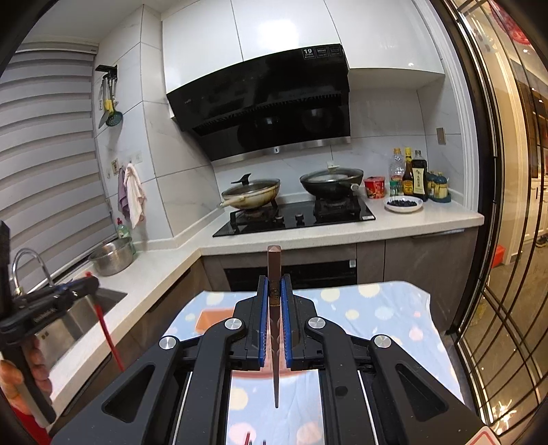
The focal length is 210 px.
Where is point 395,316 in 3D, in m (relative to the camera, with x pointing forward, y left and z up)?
(0.415, -0.282, -0.203)

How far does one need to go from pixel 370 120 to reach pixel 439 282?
3.230 feet

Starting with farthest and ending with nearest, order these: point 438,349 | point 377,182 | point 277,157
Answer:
1. point 277,157
2. point 377,182
3. point 438,349

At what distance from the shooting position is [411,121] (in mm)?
1003

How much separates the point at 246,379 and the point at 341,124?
118.4 cm

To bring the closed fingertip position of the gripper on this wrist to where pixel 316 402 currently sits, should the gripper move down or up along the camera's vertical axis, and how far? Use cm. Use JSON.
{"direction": "down", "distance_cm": 26.0}

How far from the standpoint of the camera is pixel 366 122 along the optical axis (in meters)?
1.08

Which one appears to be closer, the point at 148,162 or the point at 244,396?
the point at 244,396

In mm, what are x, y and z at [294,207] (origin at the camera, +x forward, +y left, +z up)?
(1195, -108, 131)

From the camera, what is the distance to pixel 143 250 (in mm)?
1021

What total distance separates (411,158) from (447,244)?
51.1cm

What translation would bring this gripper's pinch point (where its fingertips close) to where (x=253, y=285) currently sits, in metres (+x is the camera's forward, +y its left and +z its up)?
(0.823, 0.100, -0.215)

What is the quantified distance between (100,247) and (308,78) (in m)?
1.33

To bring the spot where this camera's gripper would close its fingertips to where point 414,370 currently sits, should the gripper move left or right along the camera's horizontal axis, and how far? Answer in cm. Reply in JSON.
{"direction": "right", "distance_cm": 4.1}

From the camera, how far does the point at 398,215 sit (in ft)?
2.68

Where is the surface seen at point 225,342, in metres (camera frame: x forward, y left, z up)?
(0.063, 0.017, -0.038)

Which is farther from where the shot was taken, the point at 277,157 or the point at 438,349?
the point at 277,157

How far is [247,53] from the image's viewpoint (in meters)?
0.72

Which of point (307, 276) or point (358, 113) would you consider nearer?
point (307, 276)

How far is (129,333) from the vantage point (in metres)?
0.48

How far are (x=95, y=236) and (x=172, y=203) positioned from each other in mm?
536

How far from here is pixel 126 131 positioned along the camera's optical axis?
2.581 ft

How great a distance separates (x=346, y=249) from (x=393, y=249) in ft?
0.66

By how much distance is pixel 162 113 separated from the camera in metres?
0.86

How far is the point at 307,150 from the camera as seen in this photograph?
48.24 inches

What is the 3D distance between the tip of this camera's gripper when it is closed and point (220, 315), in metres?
0.27

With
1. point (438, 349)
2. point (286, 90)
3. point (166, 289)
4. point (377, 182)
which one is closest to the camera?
point (438, 349)
